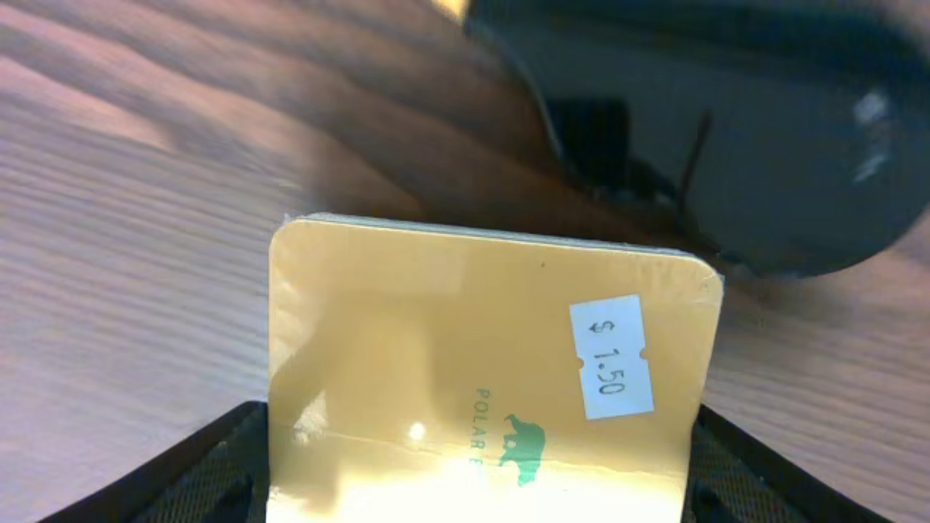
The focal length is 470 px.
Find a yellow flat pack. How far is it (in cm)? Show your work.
Position in the image: (480, 349)
Edges: (269, 368), (705, 372)
Size in the image = √((705 − 269)² + (372 − 368)²) = 436 px
Physical size ≈ 7.5 cm
Depth = focal length × physical size / size in the image = 470 × 7.5 / 436 = 8.1 cm
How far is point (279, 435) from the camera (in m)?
0.085
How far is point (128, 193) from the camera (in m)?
0.111
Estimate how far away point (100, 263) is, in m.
0.116
